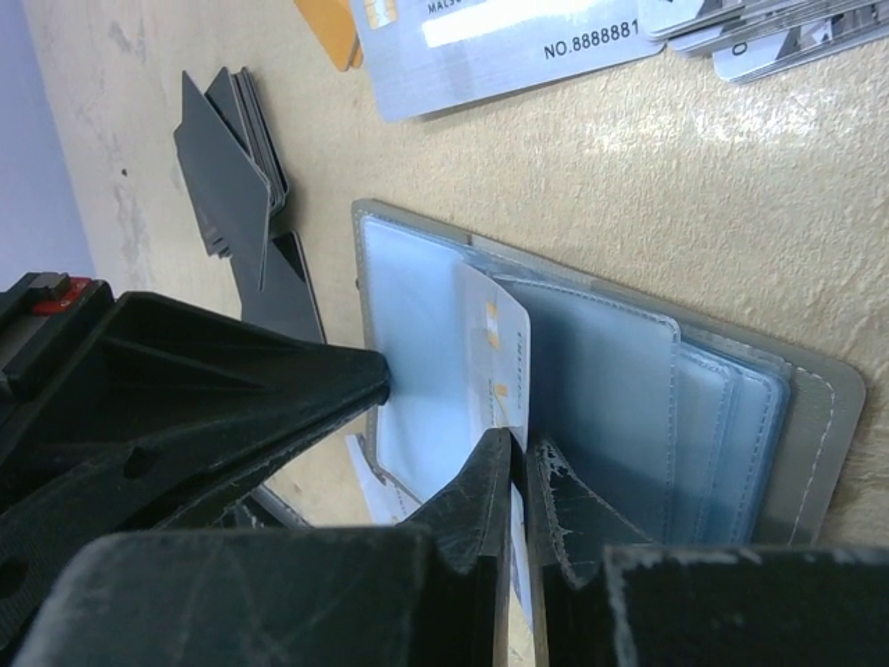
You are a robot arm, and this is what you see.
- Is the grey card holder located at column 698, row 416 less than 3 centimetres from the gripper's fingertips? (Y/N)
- N
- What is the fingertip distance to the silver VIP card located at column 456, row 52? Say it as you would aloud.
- ten centimetres
